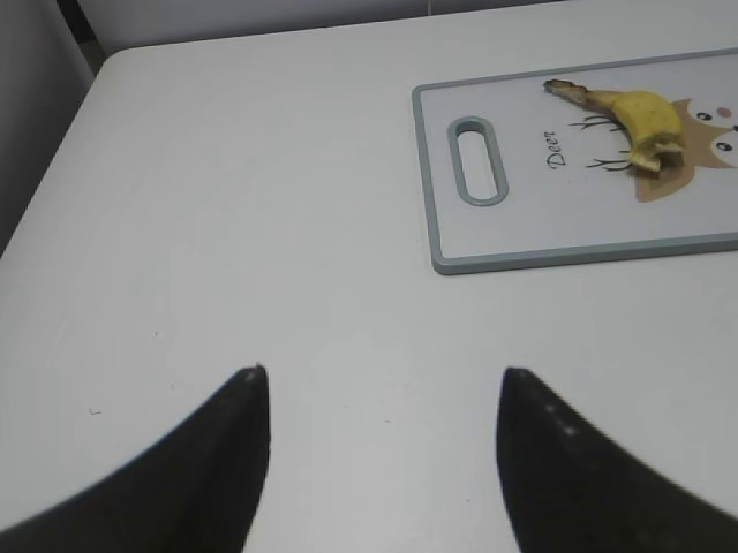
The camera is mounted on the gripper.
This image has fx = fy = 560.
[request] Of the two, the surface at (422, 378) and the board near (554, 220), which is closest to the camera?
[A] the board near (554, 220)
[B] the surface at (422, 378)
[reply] [B]
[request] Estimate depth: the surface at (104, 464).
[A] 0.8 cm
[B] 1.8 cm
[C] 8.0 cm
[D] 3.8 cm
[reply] [C]
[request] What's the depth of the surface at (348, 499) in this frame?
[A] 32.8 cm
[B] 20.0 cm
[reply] [A]
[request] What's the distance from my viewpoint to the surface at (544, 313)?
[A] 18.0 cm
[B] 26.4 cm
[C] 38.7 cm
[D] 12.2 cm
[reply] [C]
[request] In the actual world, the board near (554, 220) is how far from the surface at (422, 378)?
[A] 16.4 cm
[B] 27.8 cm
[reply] [A]
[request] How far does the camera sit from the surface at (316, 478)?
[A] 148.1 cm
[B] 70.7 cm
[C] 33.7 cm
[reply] [C]
